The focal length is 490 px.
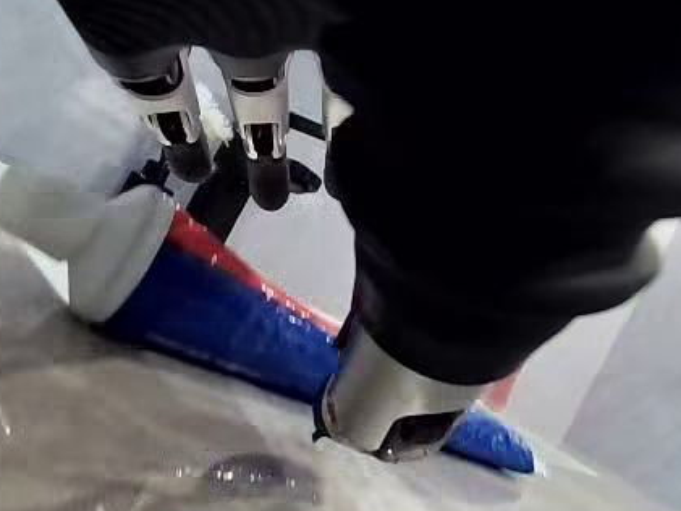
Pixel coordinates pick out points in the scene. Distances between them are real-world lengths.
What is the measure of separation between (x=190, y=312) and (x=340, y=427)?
1.61 inches

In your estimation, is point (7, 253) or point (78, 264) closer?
point (78, 264)

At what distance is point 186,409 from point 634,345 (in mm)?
1073

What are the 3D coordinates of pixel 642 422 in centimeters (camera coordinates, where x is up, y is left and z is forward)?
(-31.3, -56.2, 92.6)

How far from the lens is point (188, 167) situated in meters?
0.160

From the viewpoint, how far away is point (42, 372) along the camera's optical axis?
0.085 meters

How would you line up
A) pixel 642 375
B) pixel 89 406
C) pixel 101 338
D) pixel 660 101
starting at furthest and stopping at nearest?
pixel 642 375
pixel 101 338
pixel 89 406
pixel 660 101

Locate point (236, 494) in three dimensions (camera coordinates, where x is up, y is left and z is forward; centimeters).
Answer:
(-4.0, 1.7, 8.0)

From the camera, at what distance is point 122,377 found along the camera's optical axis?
98mm

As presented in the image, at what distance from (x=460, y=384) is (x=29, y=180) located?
100 millimetres

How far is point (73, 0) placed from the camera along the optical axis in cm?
6.9

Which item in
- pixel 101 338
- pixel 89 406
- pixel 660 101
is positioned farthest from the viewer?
pixel 101 338

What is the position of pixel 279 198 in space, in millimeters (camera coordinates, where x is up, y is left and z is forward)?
(22, 24, 187)

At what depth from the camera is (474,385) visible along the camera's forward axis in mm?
75

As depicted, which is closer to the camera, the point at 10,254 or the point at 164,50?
the point at 164,50

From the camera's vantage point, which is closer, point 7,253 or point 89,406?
point 89,406

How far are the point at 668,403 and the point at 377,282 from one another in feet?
3.544

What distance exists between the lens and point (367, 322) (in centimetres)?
7.4

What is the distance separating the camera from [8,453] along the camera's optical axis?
0.203 ft

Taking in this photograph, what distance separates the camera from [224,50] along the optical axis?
0.269 feet

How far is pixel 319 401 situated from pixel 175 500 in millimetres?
35

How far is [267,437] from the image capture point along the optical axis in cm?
10.8
